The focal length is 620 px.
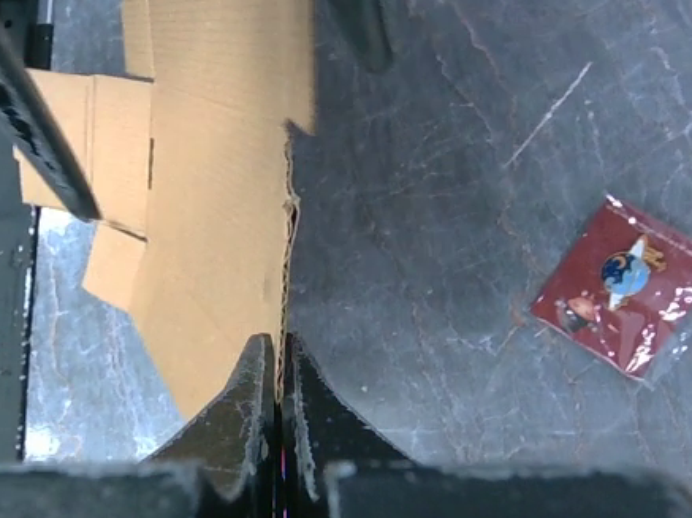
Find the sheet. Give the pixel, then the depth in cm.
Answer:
[212, 133], 25.5 cm

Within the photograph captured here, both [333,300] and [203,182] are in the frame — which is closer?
[203,182]

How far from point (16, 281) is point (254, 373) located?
0.337 metres

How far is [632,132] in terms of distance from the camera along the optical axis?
327mm

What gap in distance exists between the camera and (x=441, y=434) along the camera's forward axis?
12.84 inches

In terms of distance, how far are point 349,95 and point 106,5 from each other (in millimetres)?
182

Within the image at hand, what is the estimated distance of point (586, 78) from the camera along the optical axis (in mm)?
335

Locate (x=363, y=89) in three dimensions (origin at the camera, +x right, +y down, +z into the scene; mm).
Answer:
(9, -96, 358)

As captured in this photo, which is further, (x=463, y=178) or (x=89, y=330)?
(x=89, y=330)

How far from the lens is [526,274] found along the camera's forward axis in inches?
12.91

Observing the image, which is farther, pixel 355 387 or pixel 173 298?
pixel 355 387

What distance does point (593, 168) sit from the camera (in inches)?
12.93

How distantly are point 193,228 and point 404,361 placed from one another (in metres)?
0.133

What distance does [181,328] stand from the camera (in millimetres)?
293

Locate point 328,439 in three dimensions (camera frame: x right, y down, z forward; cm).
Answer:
(-0.3, 2.5, 8.6)

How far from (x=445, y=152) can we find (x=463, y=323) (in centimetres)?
9.3

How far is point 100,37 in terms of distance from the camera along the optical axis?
0.399m

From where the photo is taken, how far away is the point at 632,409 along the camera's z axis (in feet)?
1.019
